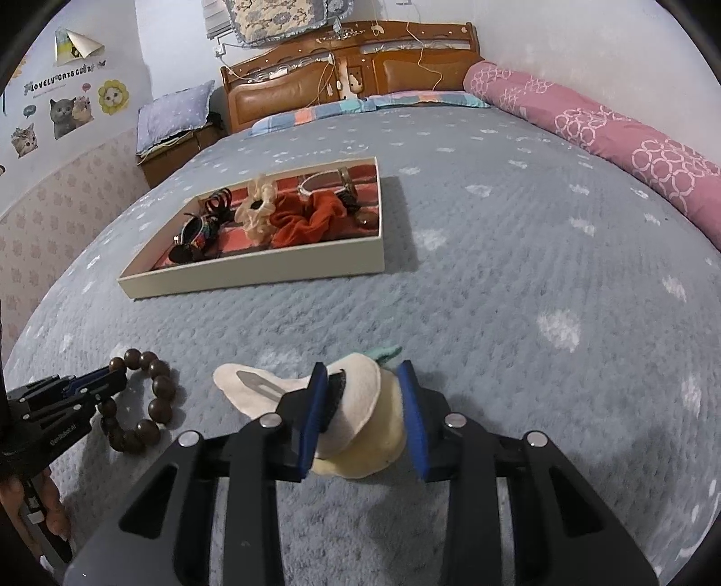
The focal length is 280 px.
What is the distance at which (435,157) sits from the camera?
45.5 centimetres

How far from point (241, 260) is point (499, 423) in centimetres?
22.6

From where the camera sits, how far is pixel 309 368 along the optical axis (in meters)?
0.175

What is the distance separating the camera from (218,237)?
0.330 meters

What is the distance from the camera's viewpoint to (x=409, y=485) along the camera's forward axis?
112mm

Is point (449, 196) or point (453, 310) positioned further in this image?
point (449, 196)

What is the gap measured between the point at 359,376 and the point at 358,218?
0.711 feet

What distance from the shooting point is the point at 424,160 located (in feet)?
1.460

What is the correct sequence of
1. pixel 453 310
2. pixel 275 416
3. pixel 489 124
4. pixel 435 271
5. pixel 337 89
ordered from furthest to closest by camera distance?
pixel 337 89, pixel 489 124, pixel 435 271, pixel 453 310, pixel 275 416

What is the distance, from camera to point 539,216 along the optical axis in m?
0.260

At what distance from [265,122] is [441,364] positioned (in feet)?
5.067

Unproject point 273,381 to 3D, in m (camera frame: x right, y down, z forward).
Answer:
(-0.049, 0.048, 0.147)

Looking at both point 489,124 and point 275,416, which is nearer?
point 275,416

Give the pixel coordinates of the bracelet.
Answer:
[162,387]

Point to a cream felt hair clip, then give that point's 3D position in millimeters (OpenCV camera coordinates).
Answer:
(355, 397), at (-2, 39, 102)

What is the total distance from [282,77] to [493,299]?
6.454 ft

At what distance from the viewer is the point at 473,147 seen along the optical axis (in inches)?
19.17

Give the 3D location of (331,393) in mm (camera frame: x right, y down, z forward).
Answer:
(-12, 40, 108)

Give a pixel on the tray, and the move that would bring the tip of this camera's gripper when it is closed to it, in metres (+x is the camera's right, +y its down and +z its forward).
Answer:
[253,270], offset (-0.097, -0.059, 0.103)

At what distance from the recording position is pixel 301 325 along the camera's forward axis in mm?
203
